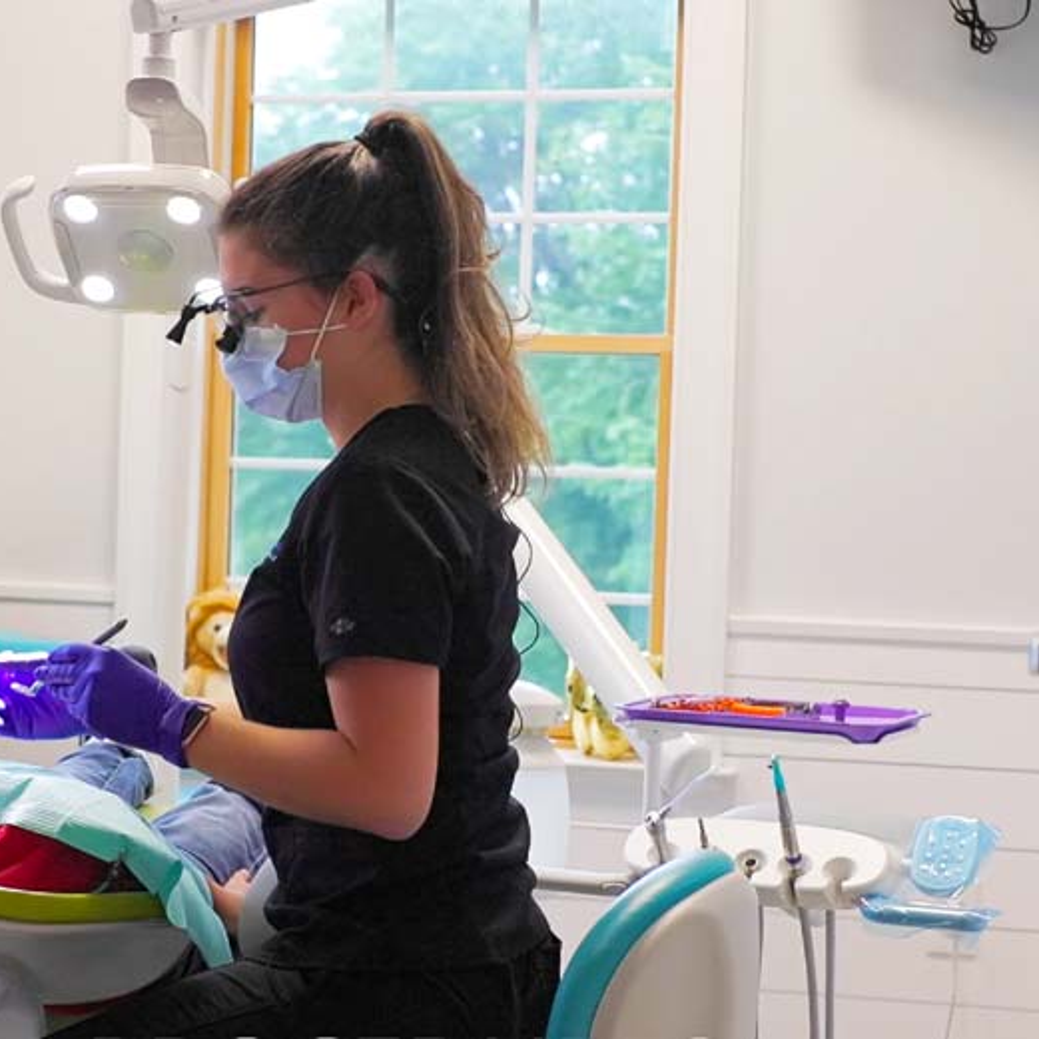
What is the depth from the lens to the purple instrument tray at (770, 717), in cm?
213.5
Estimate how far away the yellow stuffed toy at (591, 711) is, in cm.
366.4
